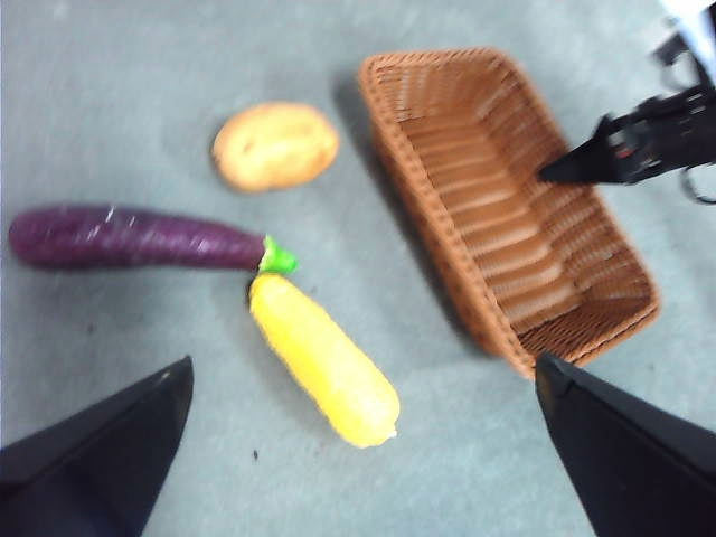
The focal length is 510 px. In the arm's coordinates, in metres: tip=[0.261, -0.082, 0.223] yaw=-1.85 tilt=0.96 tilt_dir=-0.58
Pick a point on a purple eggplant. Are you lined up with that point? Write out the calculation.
Purple eggplant: pixel (58, 235)
Going straight down, the gripper lands at: (227, 485)
Offset right in the picture ≈ -0.117 m
Offset up in the picture ≈ 0.120 m
Picture right, in the arm's axes = (cos(yaw), sin(yaw)) = (cos(-1.85), sin(-1.85)) = (-0.276, -0.961)
Picture up, in the arm's axes = (-sin(yaw), cos(yaw)) = (0.961, -0.276)
Move = offset right * picture right + offset up * picture up = -0.117 * (-0.276, -0.961) + 0.120 * (0.961, -0.276) = (0.148, 0.079) m
New position = tip + move = (0.261, -0.082) + (0.148, 0.079) = (0.409, -0.003) m
Distance to move = sqrt(0.148^2 + 0.079^2) = 0.168 m
Lined up (within 0.02 m)? 0.168 >= 0.02, so no
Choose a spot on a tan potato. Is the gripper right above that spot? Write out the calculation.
Tan potato: pixel (276, 144)
Going straight down, the gripper lands at: (227, 485)
Offset right in the picture ≈ -0.004 m
Offset up in the picture ≈ 0.218 m
Picture right, in the arm's axes = (cos(yaw), sin(yaw)) = (cos(-1.85), sin(-1.85)) = (-0.276, -0.961)
Picture up, in the arm's axes = (-sin(yaw), cos(yaw)) = (0.961, -0.276)
Move = offset right * picture right + offset up * picture up = -0.004 * (-0.276, -0.961) + 0.218 * (0.961, -0.276) = (0.211, -0.056) m
New position = tip + move = (0.261, -0.082) + (0.211, -0.056) = (0.472, -0.138) m
Distance to move = sqrt(0.211^2 + (-0.056)^2) = 0.218 m
Lined up (within 0.02 m)? 0.218 >= 0.02, so no
